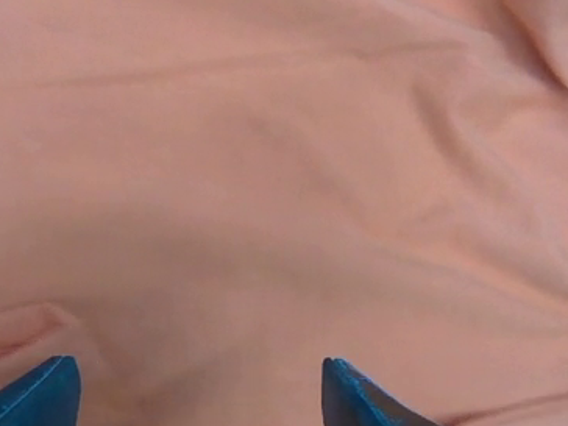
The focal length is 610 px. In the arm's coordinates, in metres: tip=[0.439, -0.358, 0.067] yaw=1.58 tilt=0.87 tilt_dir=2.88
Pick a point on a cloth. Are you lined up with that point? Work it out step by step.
Cloth: at (202, 144)
Going straight down, the gripper lands at: (156, 343)
Error right in the picture ≈ 0.015 m
Error up in the picture ≈ 0.065 m
Picture right, in the arm's axes = (cos(yaw), sin(yaw)) = (cos(1.58), sin(1.58)) = (-0.009, 1.000)
Picture up, in the arm's axes = (-sin(yaw), cos(yaw)) = (-1.000, -0.009)
Move = error right · picture right + error up · picture up = 0.015 · (-0.009, 1.000) + 0.065 · (-1.000, -0.009) = (-0.065, 0.014) m
Target = tip + move = (0.439, -0.358) + (-0.065, 0.014) = (0.374, -0.344) m
Length of the move = √((-0.065)² + 0.014²) = 0.066 m
Lined up (within 0.02 m)? 0.066 ≥ 0.02, so no
